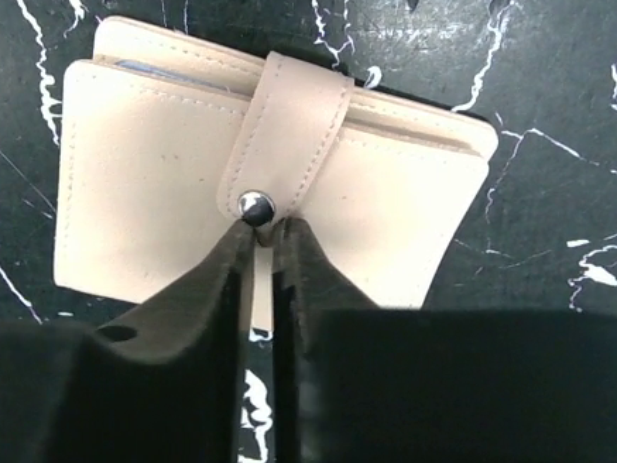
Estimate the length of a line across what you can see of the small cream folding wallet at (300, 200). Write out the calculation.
True span: about 10.5 cm
Edge pixels: (62, 145), (451, 236)
Span in pixels = sqrt((451 - 62)^2 + (236 - 145)^2) = 400 px
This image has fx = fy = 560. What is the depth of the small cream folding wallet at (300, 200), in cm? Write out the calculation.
Depth = focal length * true span / span in pixels = 560 * 10.5 / 400 = 14.7 cm
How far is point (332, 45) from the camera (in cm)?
13.5
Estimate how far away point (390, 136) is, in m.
0.139
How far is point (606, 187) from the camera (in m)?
0.155
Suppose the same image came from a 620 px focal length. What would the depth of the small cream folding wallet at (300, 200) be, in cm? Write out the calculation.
Depth = focal length * true span / span in pixels = 620 * 10.5 / 400 = 16.3 cm
